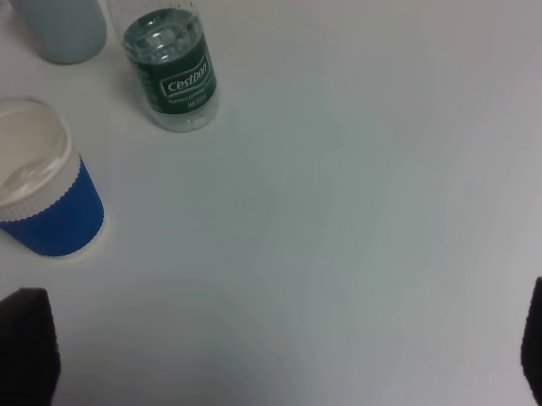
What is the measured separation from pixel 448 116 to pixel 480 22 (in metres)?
0.123

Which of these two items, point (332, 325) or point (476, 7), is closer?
point (332, 325)

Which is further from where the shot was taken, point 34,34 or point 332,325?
point 34,34

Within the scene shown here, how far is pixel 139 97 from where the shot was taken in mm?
467

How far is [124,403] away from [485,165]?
11.21 inches

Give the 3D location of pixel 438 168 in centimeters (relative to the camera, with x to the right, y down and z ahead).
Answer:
(12.0, -2.4, 40.7)

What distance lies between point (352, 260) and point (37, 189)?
192 millimetres

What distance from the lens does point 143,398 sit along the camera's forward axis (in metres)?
0.322

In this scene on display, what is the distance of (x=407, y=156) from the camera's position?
416 millimetres

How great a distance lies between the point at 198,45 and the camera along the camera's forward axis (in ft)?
1.275

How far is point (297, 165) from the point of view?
0.416m

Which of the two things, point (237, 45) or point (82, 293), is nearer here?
point (82, 293)

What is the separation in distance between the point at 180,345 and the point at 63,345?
0.227 feet

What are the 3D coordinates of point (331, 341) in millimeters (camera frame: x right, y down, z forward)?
(36, 81, 335)

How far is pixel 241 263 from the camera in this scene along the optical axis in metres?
0.369

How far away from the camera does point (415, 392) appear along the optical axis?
316mm

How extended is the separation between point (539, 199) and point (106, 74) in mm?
353

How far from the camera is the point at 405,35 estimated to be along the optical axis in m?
0.498

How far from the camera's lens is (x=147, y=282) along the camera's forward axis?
0.364 m

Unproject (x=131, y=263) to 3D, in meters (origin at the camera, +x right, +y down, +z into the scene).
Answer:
(-0.091, 0.039, 0.374)

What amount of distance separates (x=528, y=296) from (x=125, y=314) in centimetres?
24.4
